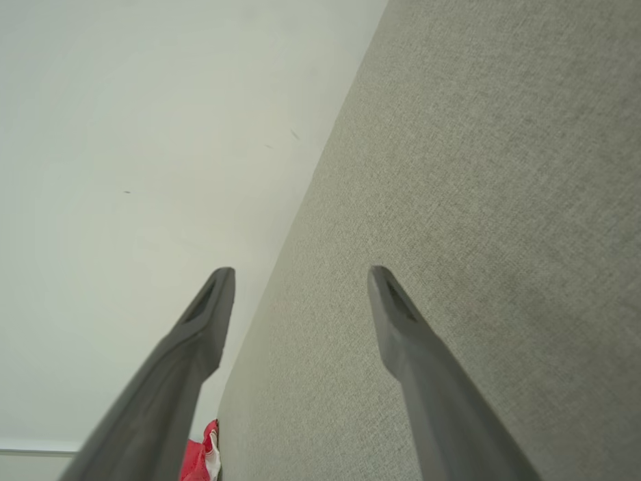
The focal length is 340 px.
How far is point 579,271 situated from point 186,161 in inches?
21.46

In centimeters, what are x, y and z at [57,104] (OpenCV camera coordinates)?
(-37.8, -19.6, 46.0)

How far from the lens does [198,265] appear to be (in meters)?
0.668

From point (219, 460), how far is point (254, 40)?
2.057 feet

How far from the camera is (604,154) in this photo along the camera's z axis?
11.4cm

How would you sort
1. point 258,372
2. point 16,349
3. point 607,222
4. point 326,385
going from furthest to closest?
point 16,349 > point 258,372 > point 326,385 > point 607,222

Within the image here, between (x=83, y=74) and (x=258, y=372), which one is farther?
(x=83, y=74)

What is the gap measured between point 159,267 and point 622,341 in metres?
0.690

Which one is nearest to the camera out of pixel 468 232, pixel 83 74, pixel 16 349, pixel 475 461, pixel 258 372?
pixel 475 461

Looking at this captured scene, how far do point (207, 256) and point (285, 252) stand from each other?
296mm

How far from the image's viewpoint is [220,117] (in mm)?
514

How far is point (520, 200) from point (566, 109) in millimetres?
38

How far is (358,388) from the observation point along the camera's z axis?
0.207 meters

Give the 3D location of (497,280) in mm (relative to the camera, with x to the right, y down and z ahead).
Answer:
(73, 16, 141)

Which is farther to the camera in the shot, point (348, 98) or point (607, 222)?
point (348, 98)

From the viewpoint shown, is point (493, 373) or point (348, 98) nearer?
point (493, 373)

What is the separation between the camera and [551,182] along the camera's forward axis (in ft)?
0.420

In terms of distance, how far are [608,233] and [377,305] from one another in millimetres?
82

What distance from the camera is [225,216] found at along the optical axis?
0.616 m

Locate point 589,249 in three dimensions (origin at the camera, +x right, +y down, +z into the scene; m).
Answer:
(0.091, 0.003, 0.113)

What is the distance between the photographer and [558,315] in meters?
0.118

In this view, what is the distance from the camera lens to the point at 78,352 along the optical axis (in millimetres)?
752

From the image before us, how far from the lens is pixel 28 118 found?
18.19 inches
